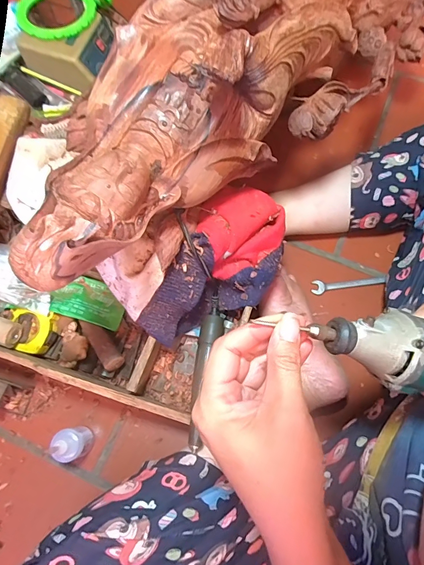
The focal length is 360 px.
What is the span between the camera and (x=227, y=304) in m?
0.427

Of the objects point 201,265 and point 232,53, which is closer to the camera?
point 232,53

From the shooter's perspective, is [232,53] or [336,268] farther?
[336,268]

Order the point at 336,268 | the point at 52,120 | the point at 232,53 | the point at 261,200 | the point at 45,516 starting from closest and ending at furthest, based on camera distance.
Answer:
the point at 232,53
the point at 261,200
the point at 45,516
the point at 336,268
the point at 52,120

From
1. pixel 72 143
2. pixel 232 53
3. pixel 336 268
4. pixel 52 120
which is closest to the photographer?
pixel 232 53

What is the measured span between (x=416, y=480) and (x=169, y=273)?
28.4cm

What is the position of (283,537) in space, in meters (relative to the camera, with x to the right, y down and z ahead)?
(0.037, 0.133, 0.186)

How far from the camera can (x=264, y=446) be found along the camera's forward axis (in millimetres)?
189

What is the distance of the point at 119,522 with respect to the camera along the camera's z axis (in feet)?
1.028

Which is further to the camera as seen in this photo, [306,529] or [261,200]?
[261,200]

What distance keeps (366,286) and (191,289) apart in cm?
28.7

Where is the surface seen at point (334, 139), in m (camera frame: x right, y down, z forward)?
(0.207, -0.242, 0.598)

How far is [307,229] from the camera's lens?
0.517 meters

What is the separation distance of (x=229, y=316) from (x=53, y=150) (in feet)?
0.958

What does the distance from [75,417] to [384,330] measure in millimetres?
402

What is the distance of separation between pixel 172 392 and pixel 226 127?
0.303m

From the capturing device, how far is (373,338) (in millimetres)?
233

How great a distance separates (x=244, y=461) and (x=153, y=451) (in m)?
0.300

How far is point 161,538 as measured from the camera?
0.999ft

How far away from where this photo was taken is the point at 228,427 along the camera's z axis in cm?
20.0

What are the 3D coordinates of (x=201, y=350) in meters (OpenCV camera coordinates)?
(-0.012, 0.078, 0.410)

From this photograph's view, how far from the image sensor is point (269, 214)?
15.35 inches

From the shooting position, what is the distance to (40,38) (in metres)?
0.550
